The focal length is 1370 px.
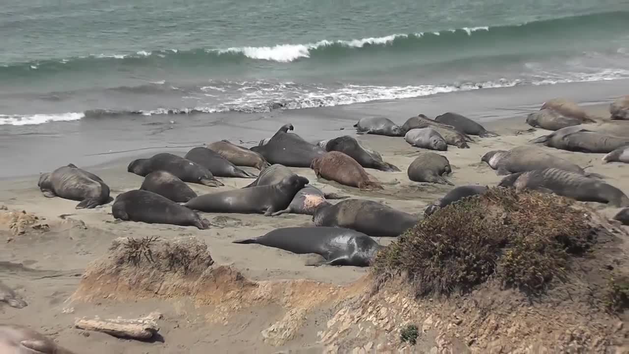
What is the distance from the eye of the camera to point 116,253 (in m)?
11.1

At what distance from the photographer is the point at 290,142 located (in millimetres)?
22000

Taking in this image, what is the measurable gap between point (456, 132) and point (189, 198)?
8.73 m

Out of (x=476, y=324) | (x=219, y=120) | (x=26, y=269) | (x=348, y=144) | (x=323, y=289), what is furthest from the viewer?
(x=219, y=120)

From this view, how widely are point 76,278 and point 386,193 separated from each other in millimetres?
7222

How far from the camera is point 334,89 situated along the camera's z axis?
3816 cm

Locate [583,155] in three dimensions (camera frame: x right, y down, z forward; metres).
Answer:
(4.28, -0.34, 21.81)

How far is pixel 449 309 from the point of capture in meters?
8.53

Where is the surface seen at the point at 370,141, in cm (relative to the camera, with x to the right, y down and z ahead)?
(105, -67, 2567)

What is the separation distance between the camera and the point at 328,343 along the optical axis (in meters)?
9.02

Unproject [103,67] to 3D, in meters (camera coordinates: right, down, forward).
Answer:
(-6.44, -3.34, 41.91)

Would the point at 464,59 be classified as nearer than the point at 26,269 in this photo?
No

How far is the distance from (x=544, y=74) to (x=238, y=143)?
1950 centimetres

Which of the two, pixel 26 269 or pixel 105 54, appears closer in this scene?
pixel 26 269

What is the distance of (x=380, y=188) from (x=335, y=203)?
332 centimetres

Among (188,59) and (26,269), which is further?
(188,59)

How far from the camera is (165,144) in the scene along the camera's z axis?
2533 cm

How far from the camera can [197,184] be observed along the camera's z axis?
63.5ft

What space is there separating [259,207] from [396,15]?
1869 inches

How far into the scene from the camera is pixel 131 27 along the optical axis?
54656 millimetres

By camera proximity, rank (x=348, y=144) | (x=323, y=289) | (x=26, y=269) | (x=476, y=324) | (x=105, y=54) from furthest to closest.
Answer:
(x=105, y=54) > (x=348, y=144) > (x=26, y=269) > (x=323, y=289) > (x=476, y=324)

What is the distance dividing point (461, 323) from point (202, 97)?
27.9 meters

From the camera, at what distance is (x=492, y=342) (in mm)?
8133
